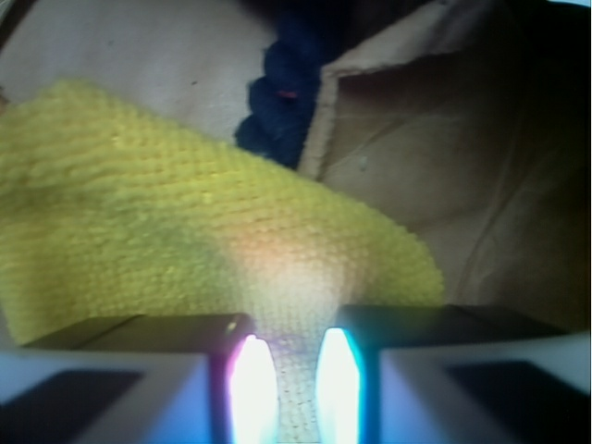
Q: how far pixel (361, 127) from pixel (165, 66)
a. 37 millimeters
b. 58 millimeters
A: b
Q: What's the distance to pixel (165, 66) from the camera position?
a. 584 millimeters
b. 85 millimeters
c. 307 millimeters
d. 161 millimeters
A: b
Q: Can you tell how far pixel (587, 232) is from the camera?
a. 32 millimeters
b. 71 millimeters
c. 15 millimeters
A: b
Q: How far from the camera would you say pixel (178, 106) is?
a. 84 millimeters
b. 49 millimeters
A: a
Q: How far is it from pixel (178, 106) over to pixel (587, 232)?
a. 115 millimeters
b. 69 millimeters
A: a
